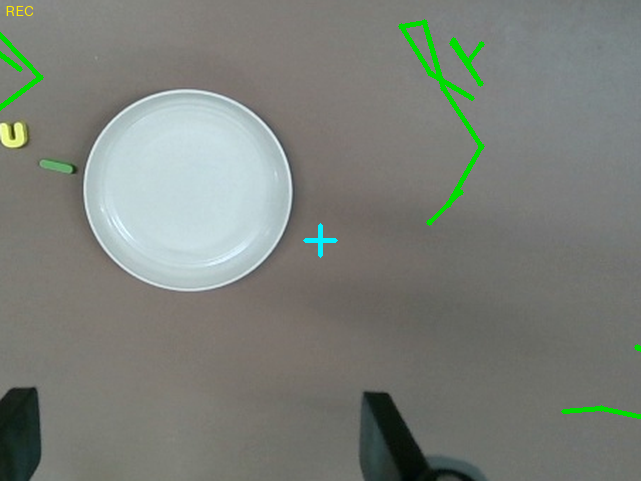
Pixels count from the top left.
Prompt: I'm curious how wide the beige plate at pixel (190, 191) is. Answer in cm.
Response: 20.1

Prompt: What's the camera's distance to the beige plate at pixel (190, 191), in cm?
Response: 54.5

